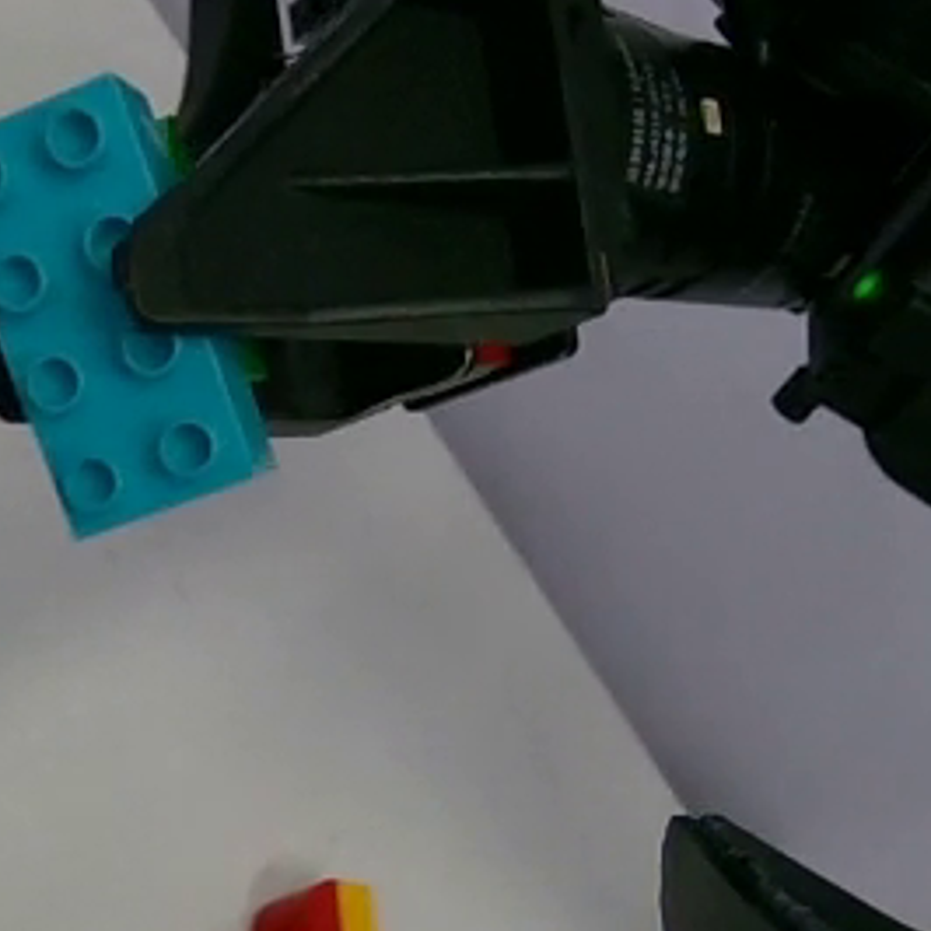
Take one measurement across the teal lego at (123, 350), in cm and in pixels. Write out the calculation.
Actual size ≈ 6.0 cm
Edge pixels: (31, 108), (181, 500)
Apparent size = √((181 − 31)² + (500 − 108)²) = 420 px
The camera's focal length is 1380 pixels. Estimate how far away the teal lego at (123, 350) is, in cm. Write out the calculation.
Depth = focal length × actual size / apparent size = 1380 × 6.0 / 420 = 19.7 cm
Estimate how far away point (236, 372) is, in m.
0.20
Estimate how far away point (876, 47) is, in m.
0.27
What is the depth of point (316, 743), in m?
0.60
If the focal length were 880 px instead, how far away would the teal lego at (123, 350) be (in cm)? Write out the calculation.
Depth = focal length × actual size / apparent size = 880 × 6.0 / 420 = 12.6 cm
